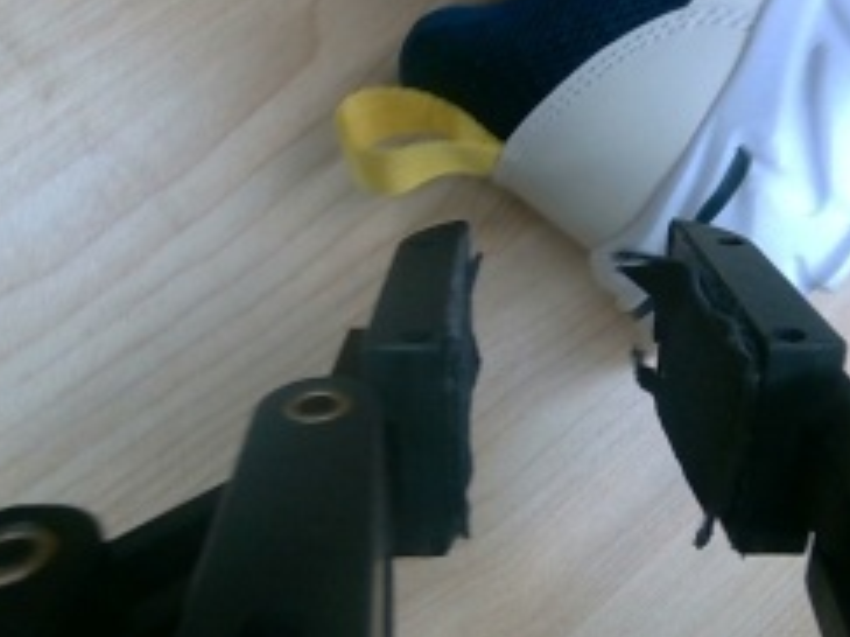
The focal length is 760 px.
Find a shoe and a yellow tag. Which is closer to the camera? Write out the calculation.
Shoe: at (704, 85), depth: about 14.7 cm
Yellow tag: at (411, 138), depth: about 16.9 cm
Compare the depths: 14.7 < 16.9
Answer: shoe
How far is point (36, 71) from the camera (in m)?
0.194
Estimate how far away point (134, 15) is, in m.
0.199
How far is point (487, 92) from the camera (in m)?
0.161
